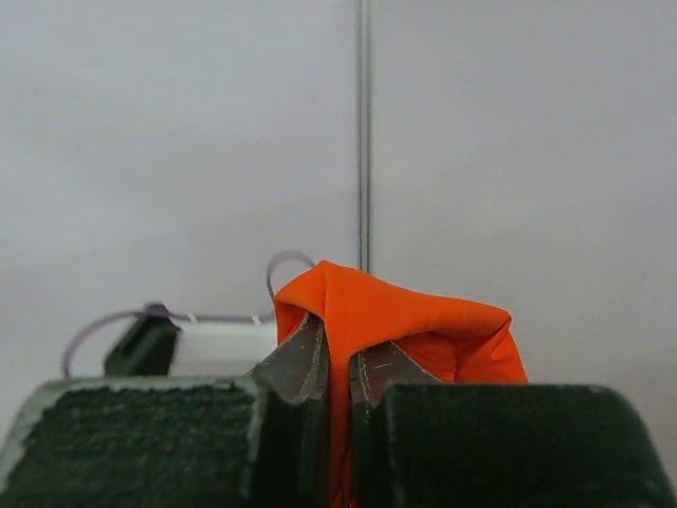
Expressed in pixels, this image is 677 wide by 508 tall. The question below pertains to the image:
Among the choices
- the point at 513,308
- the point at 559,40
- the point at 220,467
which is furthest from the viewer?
the point at 513,308

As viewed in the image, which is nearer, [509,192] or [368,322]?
[368,322]

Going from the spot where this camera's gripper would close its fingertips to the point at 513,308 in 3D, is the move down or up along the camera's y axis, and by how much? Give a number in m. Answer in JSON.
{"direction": "down", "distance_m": 0.089}

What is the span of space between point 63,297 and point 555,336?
2.920 feet

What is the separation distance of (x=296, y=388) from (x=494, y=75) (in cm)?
77.0

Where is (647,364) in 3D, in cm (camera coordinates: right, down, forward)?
(46.4, 17.0, 62.8)

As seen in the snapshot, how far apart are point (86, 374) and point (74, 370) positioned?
23mm

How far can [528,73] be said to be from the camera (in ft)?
2.195

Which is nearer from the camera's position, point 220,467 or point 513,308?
point 220,467

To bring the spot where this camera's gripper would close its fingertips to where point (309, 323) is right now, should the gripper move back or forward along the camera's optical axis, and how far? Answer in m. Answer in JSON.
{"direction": "back", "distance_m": 0.034}

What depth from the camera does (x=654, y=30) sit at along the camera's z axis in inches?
21.32

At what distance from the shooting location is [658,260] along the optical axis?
0.585 m

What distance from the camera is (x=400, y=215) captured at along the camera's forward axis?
989mm

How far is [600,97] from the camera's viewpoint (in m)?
0.599

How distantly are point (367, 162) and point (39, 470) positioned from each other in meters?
1.015

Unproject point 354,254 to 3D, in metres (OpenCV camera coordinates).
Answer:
(0.033, 0.003, 1.124)

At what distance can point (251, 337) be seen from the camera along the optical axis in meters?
0.589

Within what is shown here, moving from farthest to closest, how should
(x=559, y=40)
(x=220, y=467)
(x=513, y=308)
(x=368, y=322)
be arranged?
1. (x=513, y=308)
2. (x=559, y=40)
3. (x=368, y=322)
4. (x=220, y=467)

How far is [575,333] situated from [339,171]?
606 mm

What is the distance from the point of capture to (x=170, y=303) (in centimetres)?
86.6

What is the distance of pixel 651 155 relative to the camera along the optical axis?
0.566 meters

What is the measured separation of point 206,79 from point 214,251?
33.7 cm

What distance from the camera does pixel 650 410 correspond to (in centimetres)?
64.3

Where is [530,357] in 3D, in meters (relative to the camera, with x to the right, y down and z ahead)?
(0.361, 0.200, 0.799)

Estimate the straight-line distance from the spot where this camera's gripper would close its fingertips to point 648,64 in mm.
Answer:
629

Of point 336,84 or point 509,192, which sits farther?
point 336,84

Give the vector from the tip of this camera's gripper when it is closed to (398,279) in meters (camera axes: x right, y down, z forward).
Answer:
(0.142, 0.050, 0.912)
